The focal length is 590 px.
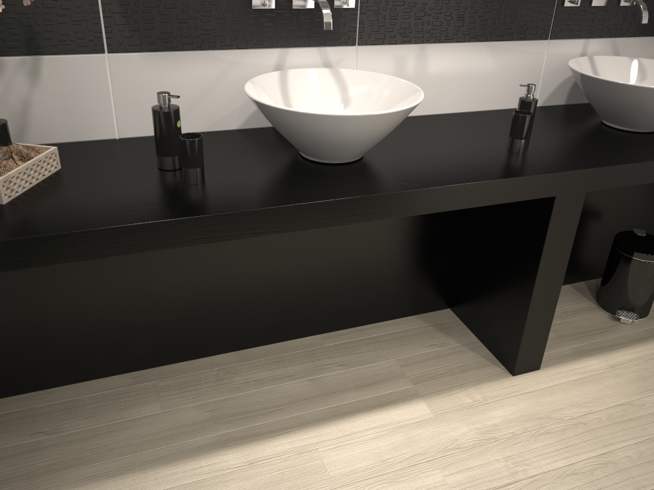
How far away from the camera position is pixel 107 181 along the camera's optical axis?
166 cm

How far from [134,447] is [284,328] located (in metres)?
0.72

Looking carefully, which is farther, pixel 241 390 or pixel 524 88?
pixel 524 88

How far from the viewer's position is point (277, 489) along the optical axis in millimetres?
1791

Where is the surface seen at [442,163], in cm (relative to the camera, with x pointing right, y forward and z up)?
(37, 188, 26)

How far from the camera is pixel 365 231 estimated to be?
229 centimetres

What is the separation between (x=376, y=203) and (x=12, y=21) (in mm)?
1191

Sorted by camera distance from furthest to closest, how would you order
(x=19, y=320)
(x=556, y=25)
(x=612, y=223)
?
(x=612, y=223)
(x=556, y=25)
(x=19, y=320)

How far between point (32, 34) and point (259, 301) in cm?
117

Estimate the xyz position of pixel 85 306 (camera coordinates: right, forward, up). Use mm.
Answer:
(-826, 2018, -210)

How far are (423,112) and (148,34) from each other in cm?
108

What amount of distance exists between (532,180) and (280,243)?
0.91 m

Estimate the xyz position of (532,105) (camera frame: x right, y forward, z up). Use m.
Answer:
(0.70, 2.00, 0.48)

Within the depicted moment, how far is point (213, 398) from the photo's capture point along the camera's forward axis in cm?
211

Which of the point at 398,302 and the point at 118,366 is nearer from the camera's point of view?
the point at 118,366

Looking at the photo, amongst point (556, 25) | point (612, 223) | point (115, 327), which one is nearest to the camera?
point (115, 327)

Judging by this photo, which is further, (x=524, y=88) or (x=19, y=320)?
(x=524, y=88)

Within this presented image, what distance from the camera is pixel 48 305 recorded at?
1.97 m

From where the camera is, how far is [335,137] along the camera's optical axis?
1680 millimetres

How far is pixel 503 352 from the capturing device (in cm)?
231

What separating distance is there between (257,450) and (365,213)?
860 mm

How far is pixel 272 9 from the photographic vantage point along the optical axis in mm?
1947

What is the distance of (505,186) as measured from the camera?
1802 mm
